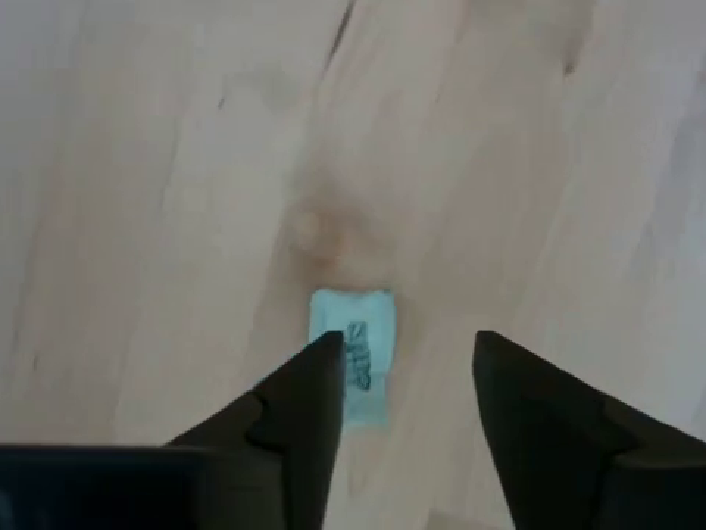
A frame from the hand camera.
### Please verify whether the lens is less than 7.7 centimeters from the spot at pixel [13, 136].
No.

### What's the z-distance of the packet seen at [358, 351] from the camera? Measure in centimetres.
19.7 centimeters.

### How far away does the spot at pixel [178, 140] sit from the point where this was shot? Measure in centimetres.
19.2 centimeters.

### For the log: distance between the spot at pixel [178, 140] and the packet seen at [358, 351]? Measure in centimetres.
11.2 centimeters.

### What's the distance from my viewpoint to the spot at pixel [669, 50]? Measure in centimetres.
19.2 centimeters.

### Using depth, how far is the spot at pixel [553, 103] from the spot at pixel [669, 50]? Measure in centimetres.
5.2 centimeters.

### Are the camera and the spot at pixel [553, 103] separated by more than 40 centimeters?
No.

